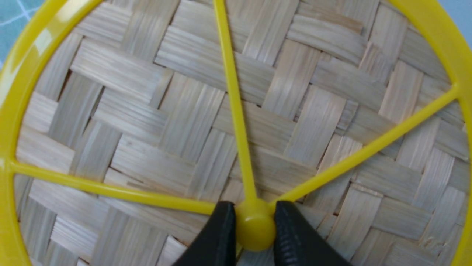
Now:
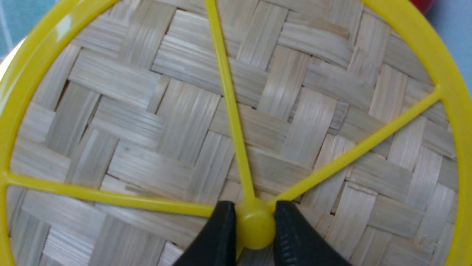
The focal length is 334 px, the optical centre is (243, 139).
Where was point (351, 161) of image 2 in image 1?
moved
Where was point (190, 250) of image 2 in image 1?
on the gripper
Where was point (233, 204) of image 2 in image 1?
on the gripper
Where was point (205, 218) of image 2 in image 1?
moved
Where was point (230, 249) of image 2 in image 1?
on the gripper
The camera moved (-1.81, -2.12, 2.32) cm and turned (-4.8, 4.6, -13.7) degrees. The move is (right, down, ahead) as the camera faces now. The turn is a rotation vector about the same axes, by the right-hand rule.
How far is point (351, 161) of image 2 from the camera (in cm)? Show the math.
In image 1: it moved, so can't triangulate
Estimated depth ≈ 11.6 cm
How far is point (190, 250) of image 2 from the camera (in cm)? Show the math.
In image 1: it moves with the camera, so can't triangulate
Estimated depth ≈ 8.3 cm
